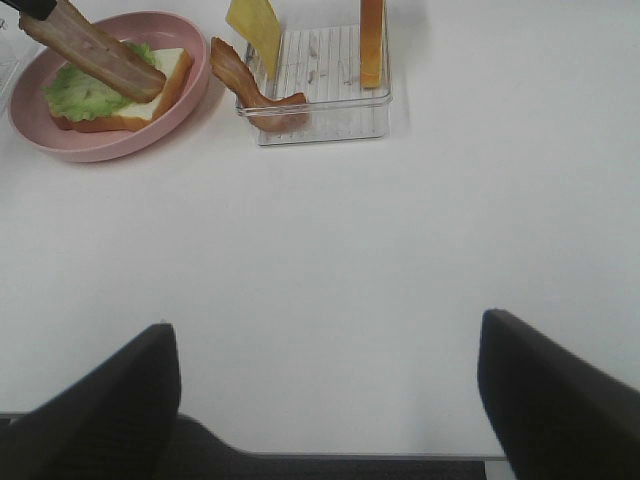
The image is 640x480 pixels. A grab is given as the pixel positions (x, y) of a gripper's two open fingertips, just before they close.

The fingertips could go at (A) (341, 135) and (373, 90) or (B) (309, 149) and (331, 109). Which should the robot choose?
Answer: B

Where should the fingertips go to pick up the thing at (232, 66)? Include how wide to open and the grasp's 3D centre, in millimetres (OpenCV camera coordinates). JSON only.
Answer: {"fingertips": [[209, 72], [274, 81]], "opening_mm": 63, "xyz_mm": [-68, -125, 432]}

